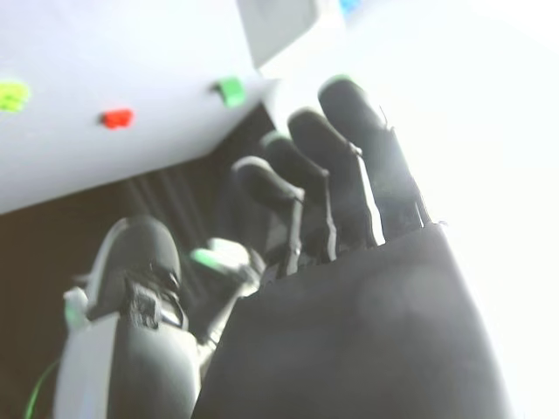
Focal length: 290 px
viewer distance to the spot at pixel <200, 53> (mm): 363
nearer item, the spot at pixel <198, 138> vs the spot at pixel <516, 92>: spot at pixel <516, 92>
distance the spot at pixel <200, 53> to the spot at pixel <514, 147> (mm): 530
the spot at pixel <196, 69> observed depth (mm): 393
the spot at pixel <80, 58> to the spot at pixel <516, 92> straight line (mm): 606
how much farther the spot at pixel <514, 147> is than the spot at pixel <80, 58> (mm): 229
the spot at pixel <83, 141> distance from the spot at pixel <198, 138> (mm): 272
